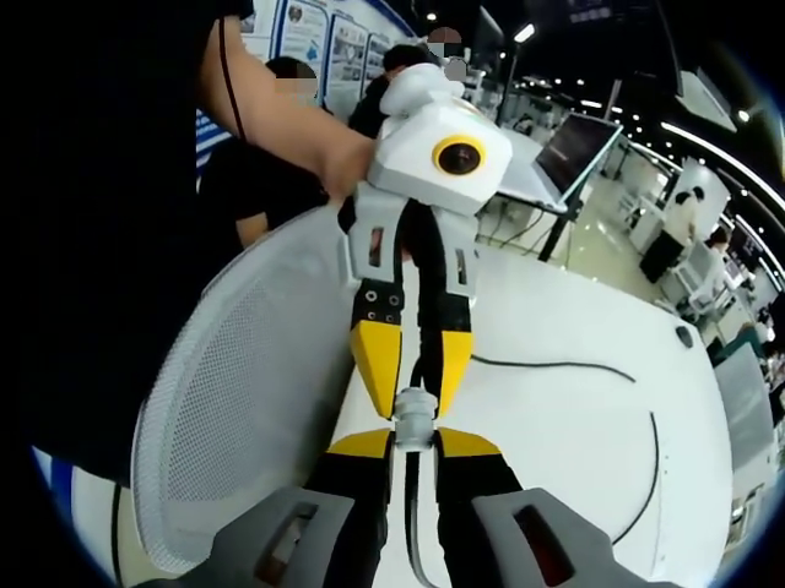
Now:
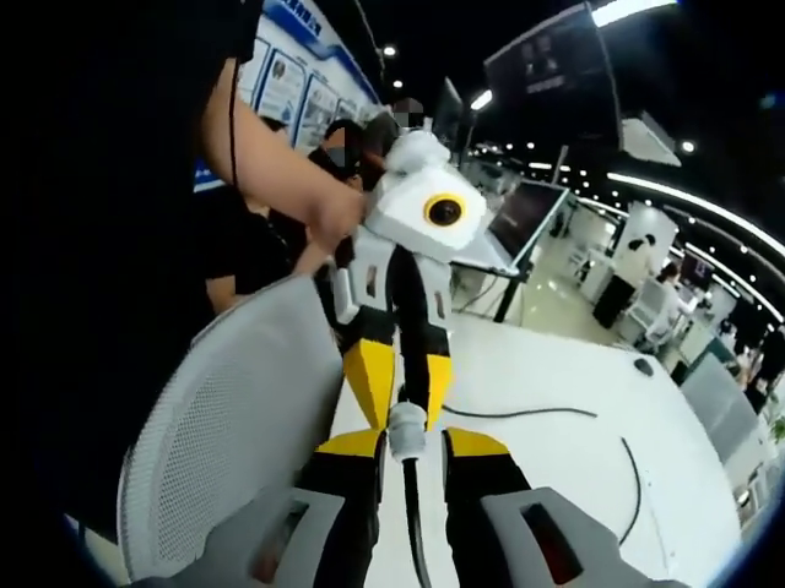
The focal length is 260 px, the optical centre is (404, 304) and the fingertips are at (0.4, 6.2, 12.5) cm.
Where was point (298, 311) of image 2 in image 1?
[322, 245]
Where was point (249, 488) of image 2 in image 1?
[266, 436]
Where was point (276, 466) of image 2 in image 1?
[296, 409]
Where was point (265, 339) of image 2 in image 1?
[287, 276]
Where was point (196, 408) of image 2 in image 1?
[211, 356]
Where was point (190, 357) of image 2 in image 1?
[203, 304]
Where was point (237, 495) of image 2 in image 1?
[254, 442]
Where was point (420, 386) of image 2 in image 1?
[433, 366]
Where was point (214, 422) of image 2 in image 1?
[229, 367]
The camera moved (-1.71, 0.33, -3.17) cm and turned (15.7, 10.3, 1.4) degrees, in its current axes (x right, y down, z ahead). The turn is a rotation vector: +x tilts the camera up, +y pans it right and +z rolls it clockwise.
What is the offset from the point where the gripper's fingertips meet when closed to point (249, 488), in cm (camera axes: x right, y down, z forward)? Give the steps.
Same point in image 1: (266, 436)
Lens distortion: too large to triangulate
Depth by eye ≈ 18.8 cm
Right of the camera ≈ -16.5 cm
Down from the camera ≈ 19.6 cm
Offset = (right, down, depth) - fingertips = (-16.5, 19.6, 18.8) - (0.4, 6.2, 12.5) = (-16.9, 13.4, 6.3) cm
Between the fingers? no
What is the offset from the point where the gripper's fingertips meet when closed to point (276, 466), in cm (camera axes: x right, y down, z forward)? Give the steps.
Same point in image 1: (296, 409)
Lens distortion: too large to triangulate
Depth by eye ≈ 23.4 cm
Right of the camera ≈ -14.9 cm
Down from the camera ≈ 18.9 cm
Offset = (right, down, depth) - fingertips = (-14.9, 18.9, 23.4) - (0.4, 6.2, 12.5) = (-15.3, 12.7, 10.9) cm
Between the fingers? no
